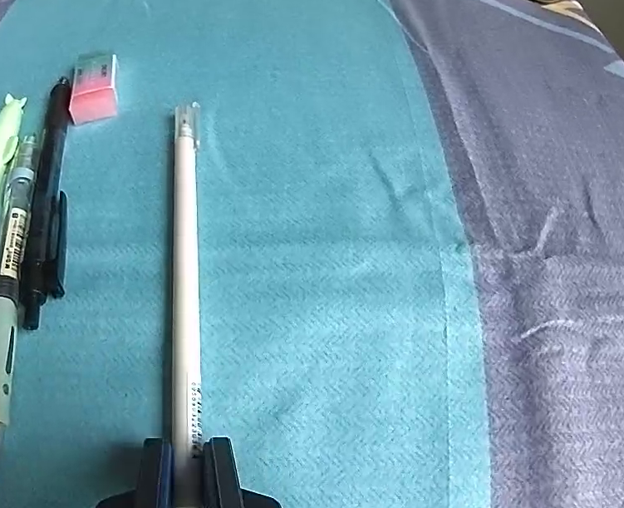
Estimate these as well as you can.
Judging by depth only, is point x=188, y=66 nearer to the viewer than point x=144, y=180? no
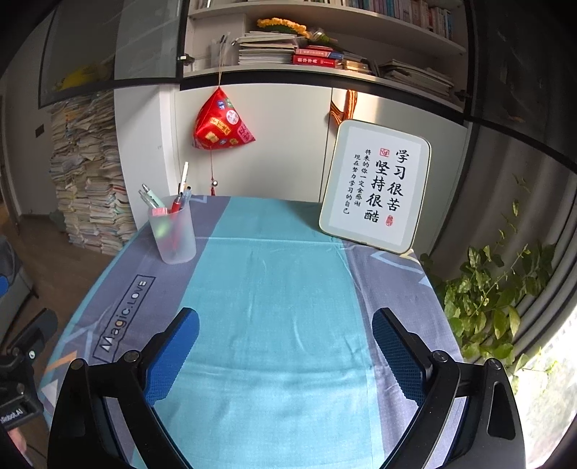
Judging by depth only, is point x=128, y=332 nearer to the viewer than point x=229, y=405? no
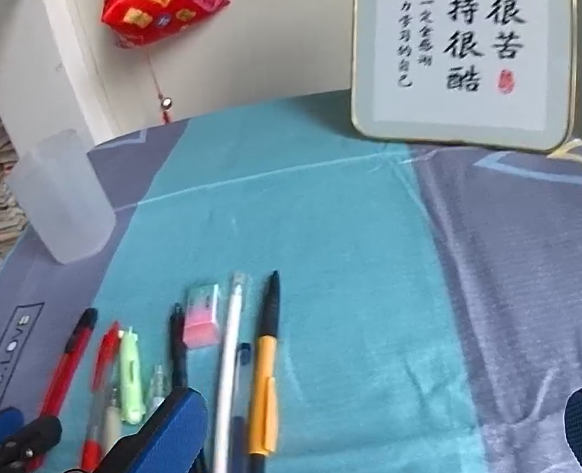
Judging by depth only, is point x=210, y=456 nearer to the viewer than point x=426, y=183? yes
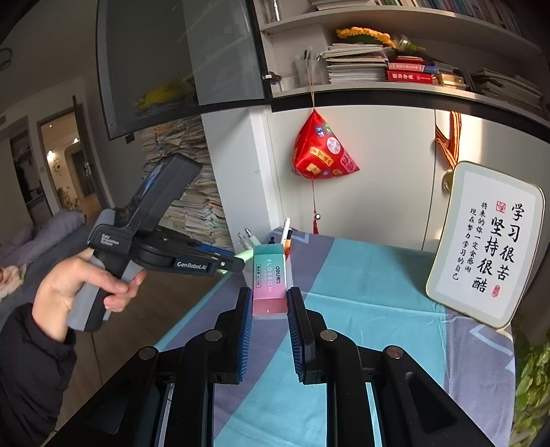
Judging by depth only, is point x=435, y=130 nearer to the viewer than point x=308, y=395? no
